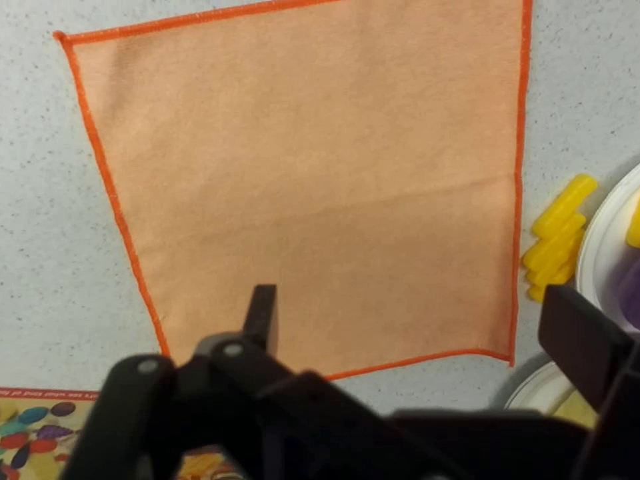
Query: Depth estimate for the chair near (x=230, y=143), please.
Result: There isn't a chair in this view.
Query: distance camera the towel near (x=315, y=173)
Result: Looks like 32.8 cm.
